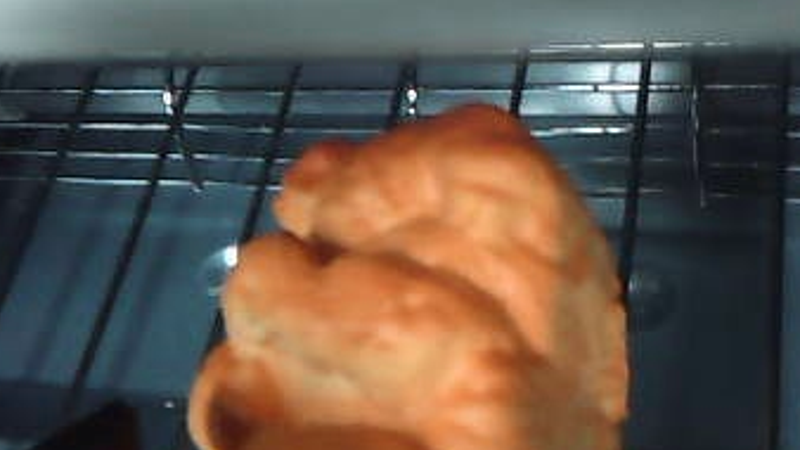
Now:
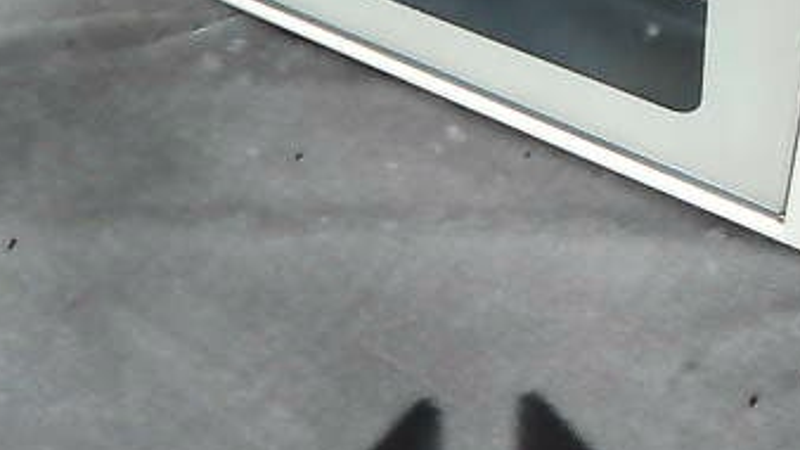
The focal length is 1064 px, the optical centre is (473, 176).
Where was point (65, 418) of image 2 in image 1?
out of view
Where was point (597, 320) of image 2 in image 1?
out of view
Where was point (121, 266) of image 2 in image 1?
out of view
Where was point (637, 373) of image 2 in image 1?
out of view
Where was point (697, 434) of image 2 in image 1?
out of view
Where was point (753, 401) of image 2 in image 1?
out of view
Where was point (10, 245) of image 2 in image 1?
out of view
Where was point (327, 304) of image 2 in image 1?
out of view
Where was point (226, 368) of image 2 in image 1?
out of view
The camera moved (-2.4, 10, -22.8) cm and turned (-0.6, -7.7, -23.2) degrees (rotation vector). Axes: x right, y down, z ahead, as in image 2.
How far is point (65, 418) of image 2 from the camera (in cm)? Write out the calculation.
Same point in image 1: out of view, so can't triangulate
Depth ≈ 40.1 cm
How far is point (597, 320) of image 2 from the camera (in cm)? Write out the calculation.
Same point in image 1: out of view, so can't triangulate
Depth ≈ 39.7 cm
